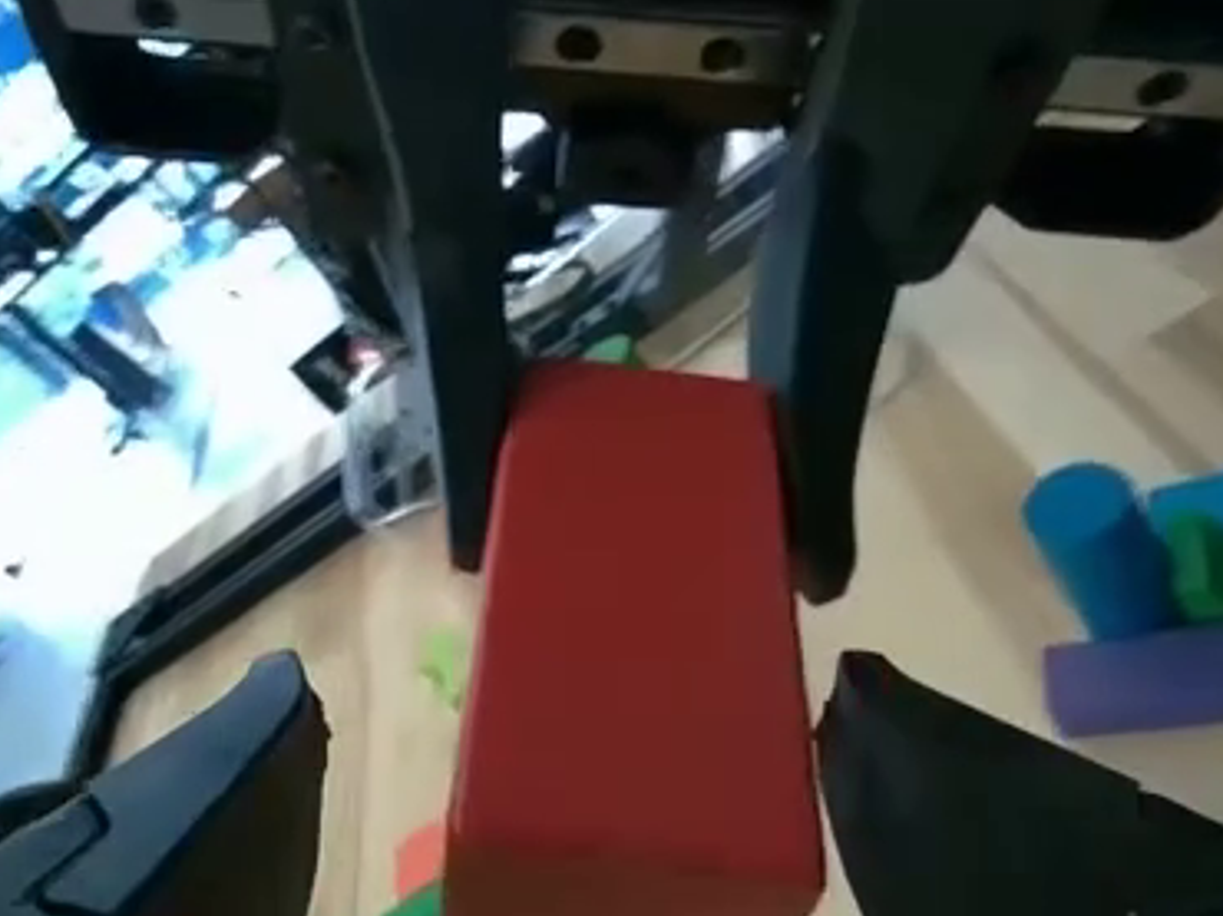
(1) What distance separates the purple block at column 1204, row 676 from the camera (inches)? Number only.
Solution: 11.5
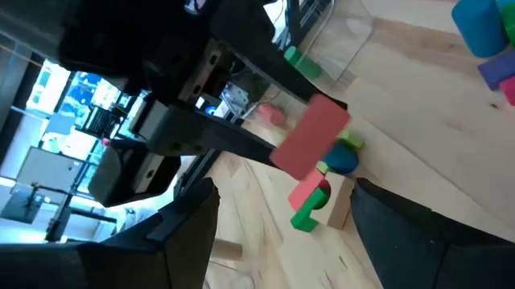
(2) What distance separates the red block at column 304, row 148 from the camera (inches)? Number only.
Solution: 3.6
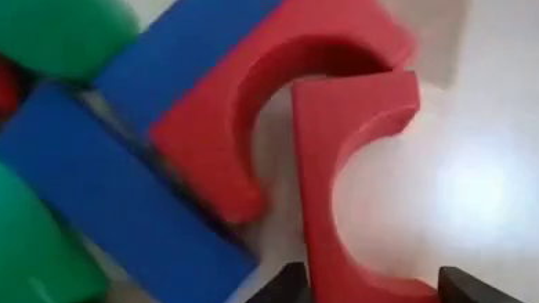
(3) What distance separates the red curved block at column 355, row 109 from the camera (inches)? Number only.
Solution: 4.0
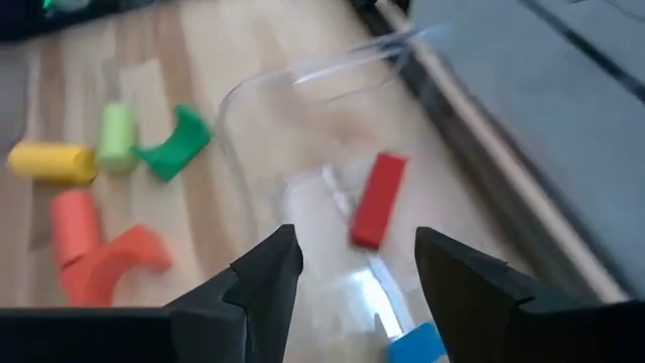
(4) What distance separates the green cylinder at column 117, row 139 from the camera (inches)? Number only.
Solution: 11.0
